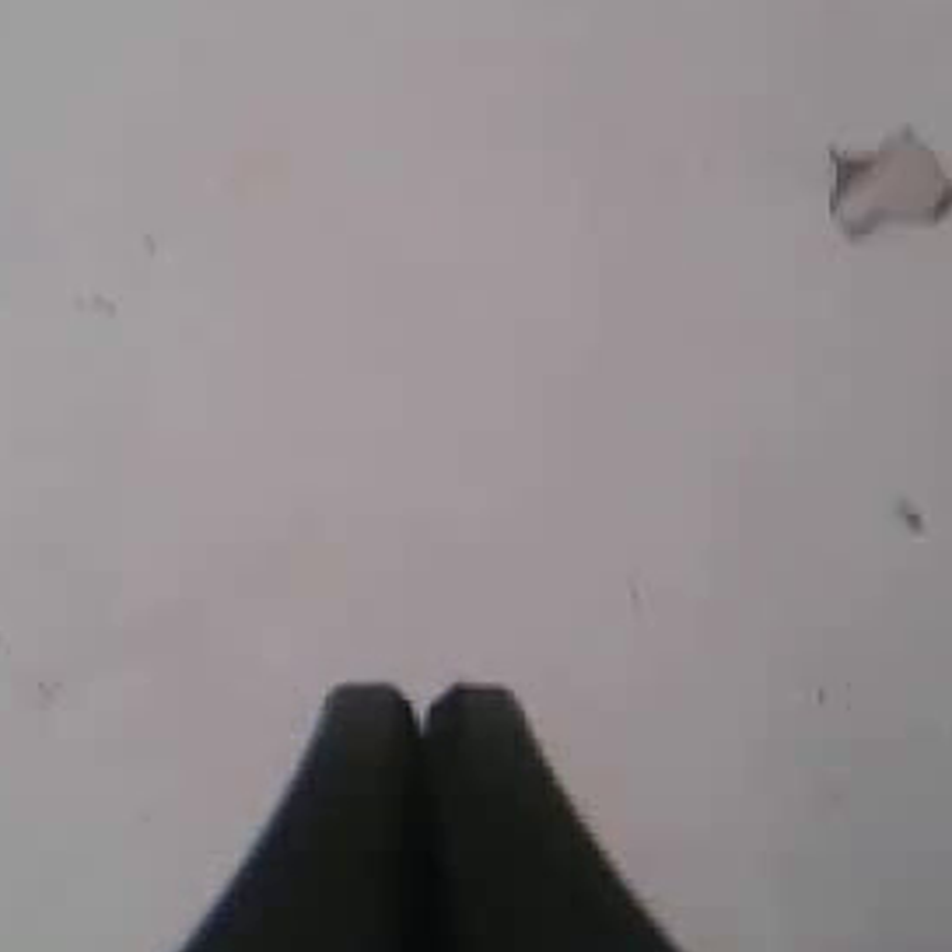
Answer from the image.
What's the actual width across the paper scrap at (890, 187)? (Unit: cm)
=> 2 centimeters.
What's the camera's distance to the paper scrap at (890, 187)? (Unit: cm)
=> 28 centimeters.
